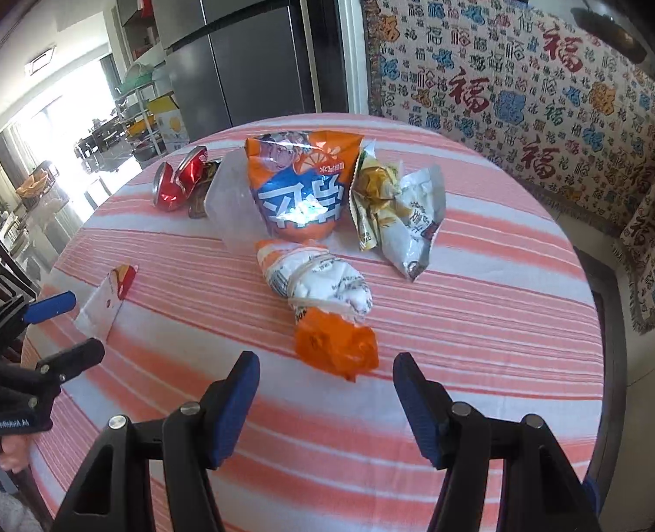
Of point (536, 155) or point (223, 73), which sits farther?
point (223, 73)

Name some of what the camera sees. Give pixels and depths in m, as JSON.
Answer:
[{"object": "twisted orange wrapper", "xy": [320, 301], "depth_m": 0.136}]

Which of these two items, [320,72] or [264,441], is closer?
[264,441]

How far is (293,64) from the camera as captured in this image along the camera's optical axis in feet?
2.305

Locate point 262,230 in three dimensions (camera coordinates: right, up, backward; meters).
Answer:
(-0.047, 0.026, -0.191)

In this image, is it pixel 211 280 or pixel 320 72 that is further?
pixel 320 72

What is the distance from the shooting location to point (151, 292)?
0.196 metres

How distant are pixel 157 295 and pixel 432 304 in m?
0.213

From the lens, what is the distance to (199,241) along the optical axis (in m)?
0.230

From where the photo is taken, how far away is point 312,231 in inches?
7.74

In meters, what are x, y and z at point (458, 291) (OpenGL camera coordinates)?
(0.091, -0.016, -0.172)

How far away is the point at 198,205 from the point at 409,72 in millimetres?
712

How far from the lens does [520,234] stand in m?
0.204

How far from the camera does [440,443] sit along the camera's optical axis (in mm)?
62

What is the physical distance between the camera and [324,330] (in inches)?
4.92

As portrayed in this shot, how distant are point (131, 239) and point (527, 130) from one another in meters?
0.887

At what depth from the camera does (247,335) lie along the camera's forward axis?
0.540ft

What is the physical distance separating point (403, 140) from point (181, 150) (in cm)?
37.3
